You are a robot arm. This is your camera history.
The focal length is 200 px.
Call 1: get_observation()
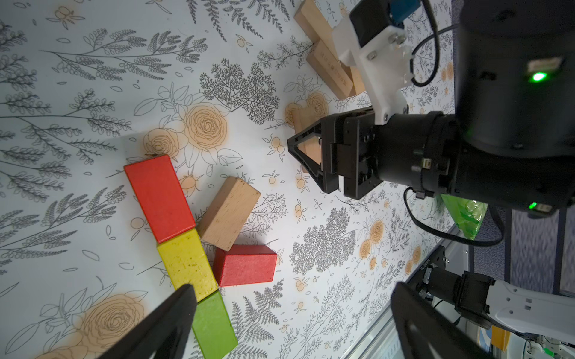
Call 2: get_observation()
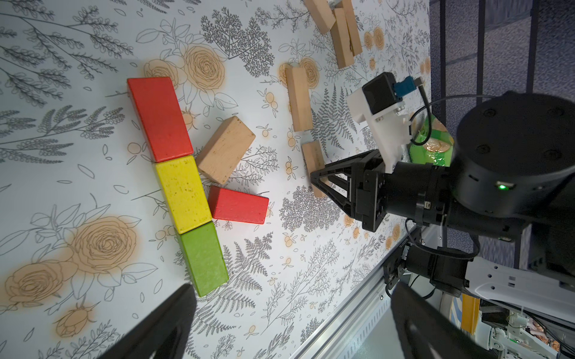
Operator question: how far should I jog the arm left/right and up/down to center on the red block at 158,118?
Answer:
Left: 4 in; up: 2 in
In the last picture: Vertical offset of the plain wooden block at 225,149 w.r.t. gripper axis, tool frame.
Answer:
Up: 1 in
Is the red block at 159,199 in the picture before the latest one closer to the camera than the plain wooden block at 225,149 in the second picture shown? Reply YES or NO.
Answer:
YES
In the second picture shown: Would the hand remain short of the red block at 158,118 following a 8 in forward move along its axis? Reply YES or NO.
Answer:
NO
